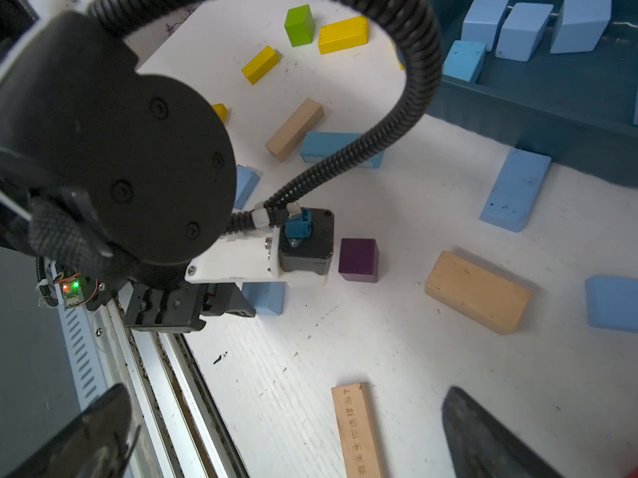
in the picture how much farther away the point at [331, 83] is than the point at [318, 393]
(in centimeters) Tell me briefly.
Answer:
It's 11.2 cm deeper.
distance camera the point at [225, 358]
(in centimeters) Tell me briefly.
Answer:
Depth: 28.8 cm.
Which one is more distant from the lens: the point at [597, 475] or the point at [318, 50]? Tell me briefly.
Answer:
The more distant is the point at [318, 50].
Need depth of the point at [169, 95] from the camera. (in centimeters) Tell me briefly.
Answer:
8.2 cm.
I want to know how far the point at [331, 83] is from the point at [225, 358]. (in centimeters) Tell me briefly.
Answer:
About 31.9 cm.
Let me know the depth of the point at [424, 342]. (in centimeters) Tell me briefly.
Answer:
The depth is 24.9 cm.
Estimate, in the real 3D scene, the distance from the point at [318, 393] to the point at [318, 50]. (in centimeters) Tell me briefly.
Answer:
I get 38.0 cm.
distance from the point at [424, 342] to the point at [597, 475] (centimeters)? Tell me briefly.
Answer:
Straight line: 11.2 cm.
